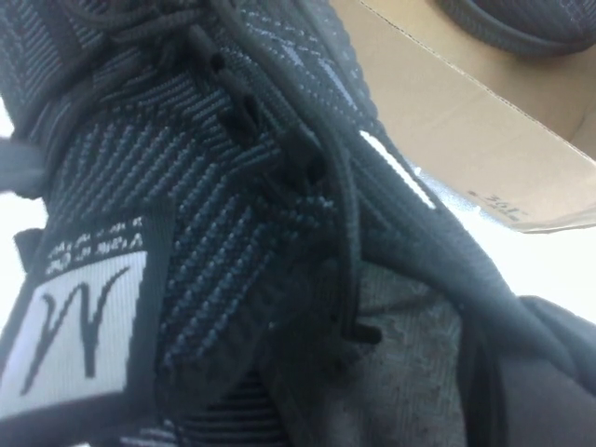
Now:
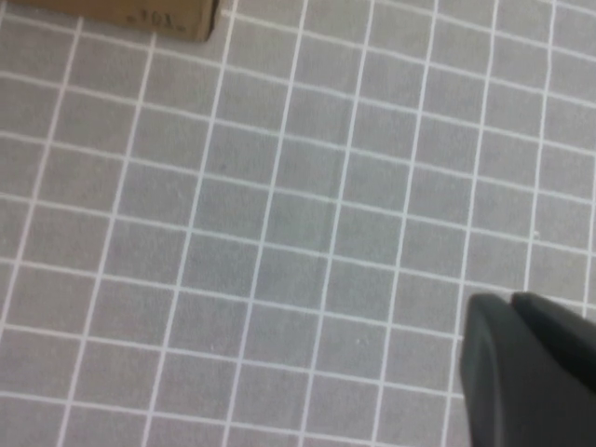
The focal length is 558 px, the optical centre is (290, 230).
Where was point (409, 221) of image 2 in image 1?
out of view
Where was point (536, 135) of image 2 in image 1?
out of view
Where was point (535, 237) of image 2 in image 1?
out of view
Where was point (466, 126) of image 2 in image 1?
out of view
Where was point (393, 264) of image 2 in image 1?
out of view
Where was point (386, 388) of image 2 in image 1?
out of view
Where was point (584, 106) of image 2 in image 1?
out of view
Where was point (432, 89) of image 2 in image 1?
out of view
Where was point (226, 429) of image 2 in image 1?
out of view
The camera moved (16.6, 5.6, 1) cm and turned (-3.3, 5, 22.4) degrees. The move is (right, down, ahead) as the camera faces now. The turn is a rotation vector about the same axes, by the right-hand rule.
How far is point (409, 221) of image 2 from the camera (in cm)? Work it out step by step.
Same point in image 1: out of view, so can't triangulate
Estimated depth: about 39.6 cm
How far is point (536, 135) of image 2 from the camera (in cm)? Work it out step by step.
Same point in image 1: out of view, so can't triangulate
Estimated depth: about 42.5 cm
